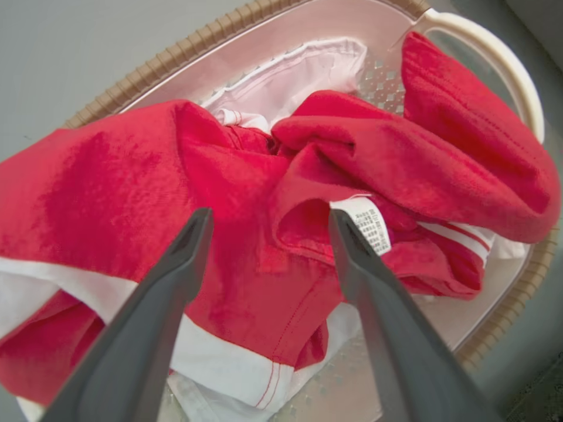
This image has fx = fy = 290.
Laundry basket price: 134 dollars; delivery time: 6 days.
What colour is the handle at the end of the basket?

White or cream

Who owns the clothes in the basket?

I can't tell from the photo who owns them.

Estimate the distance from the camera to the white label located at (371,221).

Roughly 141 millimetres

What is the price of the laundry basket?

The laundry basket's price is 134 dollars.

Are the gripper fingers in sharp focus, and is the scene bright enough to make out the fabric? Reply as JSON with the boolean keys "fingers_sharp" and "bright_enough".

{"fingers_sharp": false, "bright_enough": true}

